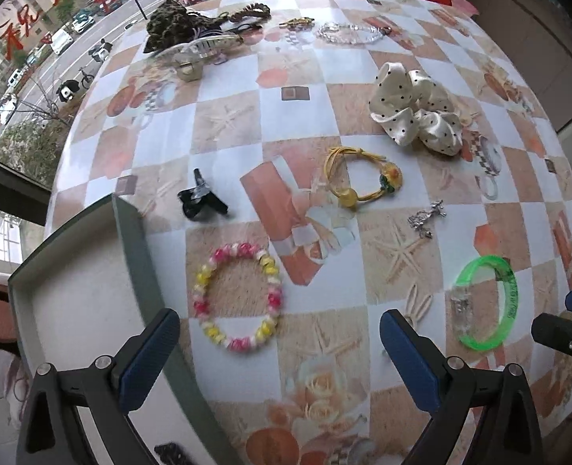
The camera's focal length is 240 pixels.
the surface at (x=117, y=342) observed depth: 15.1 cm
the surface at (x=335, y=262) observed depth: 16.3 cm
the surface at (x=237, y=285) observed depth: 16.3 cm
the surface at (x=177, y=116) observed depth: 20.4 cm
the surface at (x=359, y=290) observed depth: 15.8 cm
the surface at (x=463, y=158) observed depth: 17.6 cm
